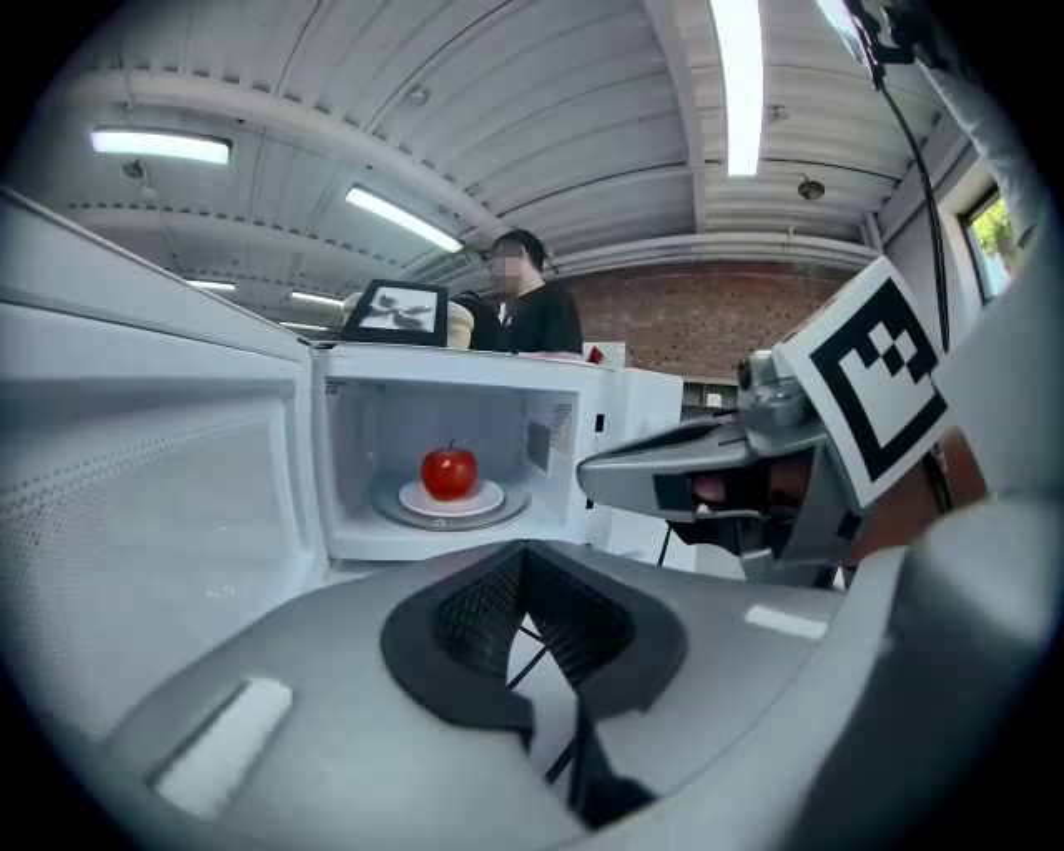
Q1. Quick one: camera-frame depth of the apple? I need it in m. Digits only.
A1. 0.318

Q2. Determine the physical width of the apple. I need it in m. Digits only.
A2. 0.076

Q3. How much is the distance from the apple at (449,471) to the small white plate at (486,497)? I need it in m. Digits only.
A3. 0.072

